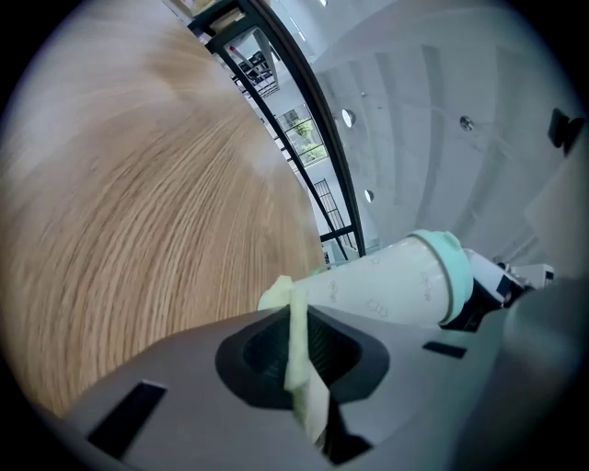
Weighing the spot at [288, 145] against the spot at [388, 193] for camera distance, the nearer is the spot at [288, 145].
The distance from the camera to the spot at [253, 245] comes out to 16.7 centimetres.
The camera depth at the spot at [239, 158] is 19.1 centimetres.
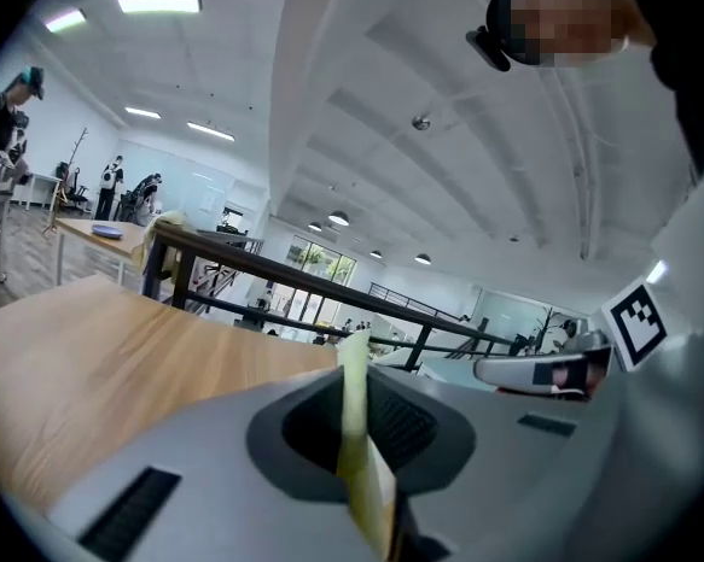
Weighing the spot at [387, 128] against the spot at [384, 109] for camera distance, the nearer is the spot at [384, 109].
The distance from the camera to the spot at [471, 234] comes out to 511.7 centimetres.
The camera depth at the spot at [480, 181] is 295.6 centimetres.
